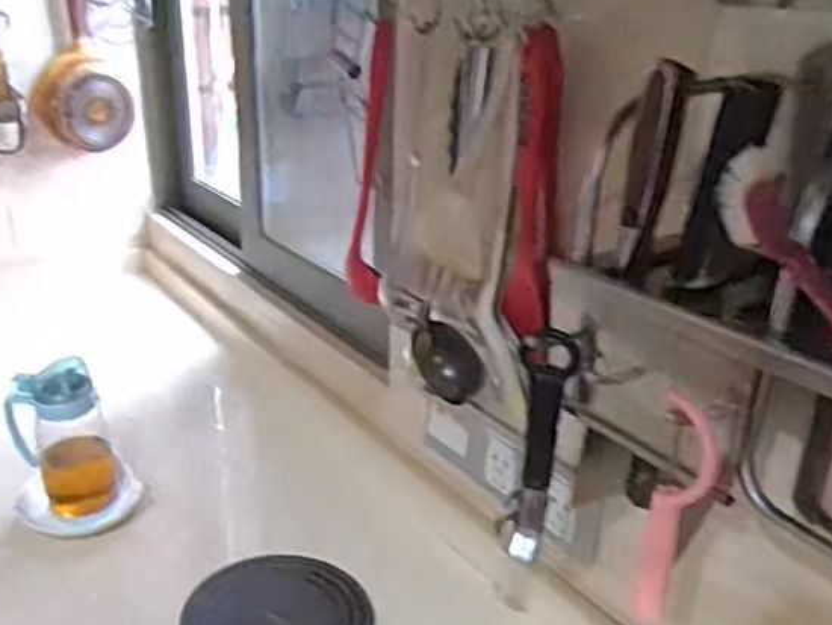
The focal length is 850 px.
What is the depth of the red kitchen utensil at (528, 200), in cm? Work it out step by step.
Edge pixels: (550, 25), (522, 338)
Actual size ≈ 25.1 cm
Size in the image = √((550 − 522)² + (338 − 25)²) = 314 px
Depth = focal length × actual size / size in the image = 850 × 25.1 / 314 = 67.9 cm
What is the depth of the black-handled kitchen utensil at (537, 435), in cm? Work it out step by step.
Edge pixels: (555, 327), (525, 566)
Actual size ≈ 16.8 cm
Size in the image = √((555 − 525)² + (566 − 327)²) = 241 px
Depth = focal length × actual size / size in the image = 850 × 16.8 / 241 = 59.3 cm
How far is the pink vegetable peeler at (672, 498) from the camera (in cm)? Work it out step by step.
Edge pixels: (696, 405), (653, 623)
Actual size ≈ 12.7 cm
Size in the image = √((696 − 653)² + (623 − 405)²) = 222 px
Depth = focal length × actual size / size in the image = 850 × 12.7 / 222 = 48.6 cm
